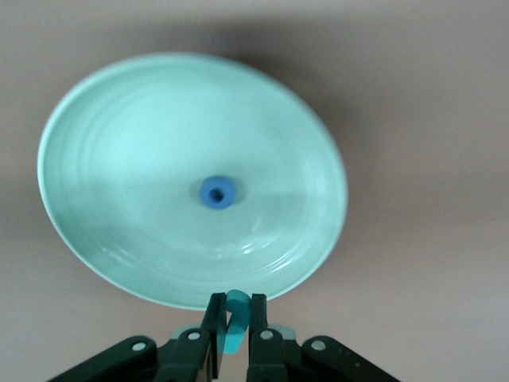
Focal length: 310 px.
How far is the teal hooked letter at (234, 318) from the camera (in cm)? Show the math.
Physical size ≈ 3.3 cm
Edge pixels: (226, 353), (242, 291)
Apparent size = √((242 − 226)² + (353 − 291)²) = 64 px
Distance = focal length × physical size / apparent size = 310 × 3.3 / 64 = 16.0 cm
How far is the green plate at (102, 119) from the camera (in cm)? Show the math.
Physical size ≈ 19.5 cm
Edge pixels: (44, 204), (340, 156)
Apparent size = √((340 − 44)² + (204 − 156)²) = 300 px
Distance = focal length × physical size / apparent size = 310 × 19.5 / 300 = 20.1 cm
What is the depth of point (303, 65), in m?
0.183
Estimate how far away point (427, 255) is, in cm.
26.2
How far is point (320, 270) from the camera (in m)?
0.272
